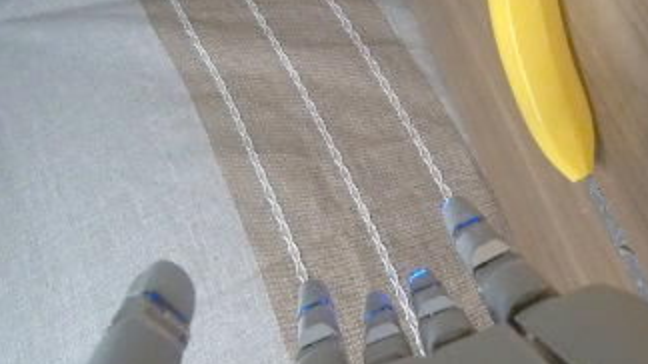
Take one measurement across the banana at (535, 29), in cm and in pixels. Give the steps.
Actual size ≈ 3.7 cm
Edges: (494, 35), (565, 26)
Size in pixels = √((565 − 494)² + (35 − 26)²) = 72 px
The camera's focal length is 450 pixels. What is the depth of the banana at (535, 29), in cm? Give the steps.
Depth = focal length × actual size ÷ size in pixels = 450 × 3.7 ÷ 72 = 23.1 cm
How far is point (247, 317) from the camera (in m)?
0.58
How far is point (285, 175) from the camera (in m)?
0.63
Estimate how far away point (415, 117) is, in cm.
61.4
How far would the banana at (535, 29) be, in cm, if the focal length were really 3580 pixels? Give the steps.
Depth = focal length × actual size ÷ size in pixels = 3580 × 3.7 ÷ 72 = 184.0 cm
